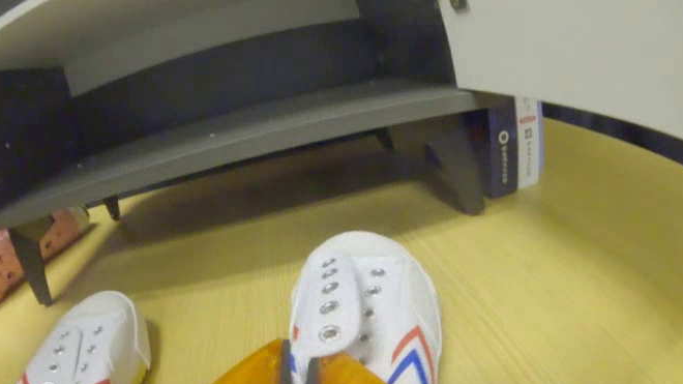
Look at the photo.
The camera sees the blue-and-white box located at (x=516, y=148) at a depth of 29.9 cm.
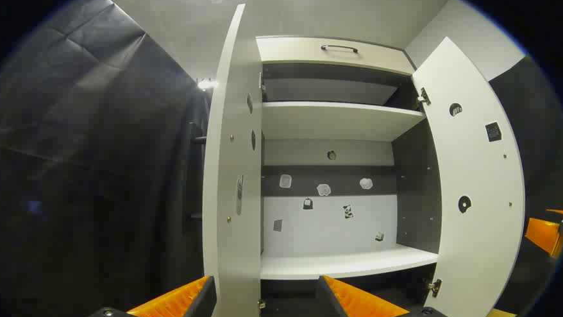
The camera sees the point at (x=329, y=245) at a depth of 60.2 cm.
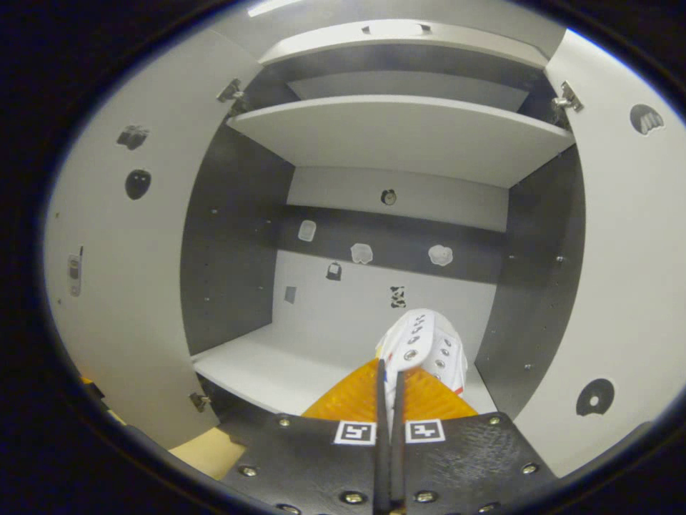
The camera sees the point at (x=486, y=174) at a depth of 34.2 cm.
